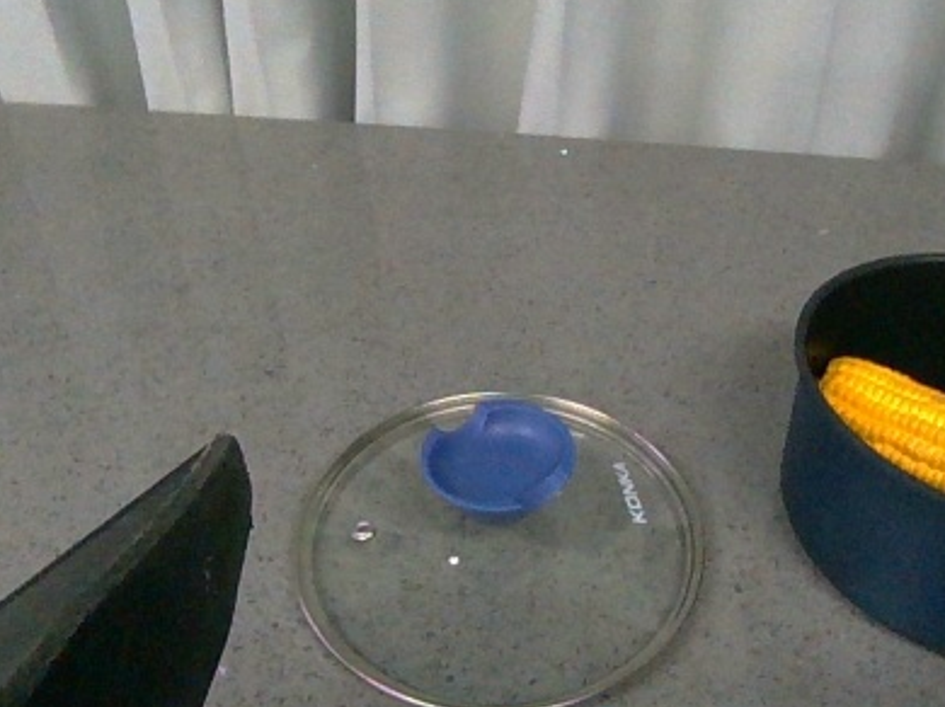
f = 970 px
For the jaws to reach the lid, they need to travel 26 mm to the left, 232 mm down and 213 mm forward.
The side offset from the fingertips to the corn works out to 149 mm to the right.
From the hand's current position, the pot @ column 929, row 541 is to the right.
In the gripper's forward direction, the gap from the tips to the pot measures 167 mm.
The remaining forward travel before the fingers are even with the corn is 221 mm.
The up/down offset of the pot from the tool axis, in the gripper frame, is 180 mm down.
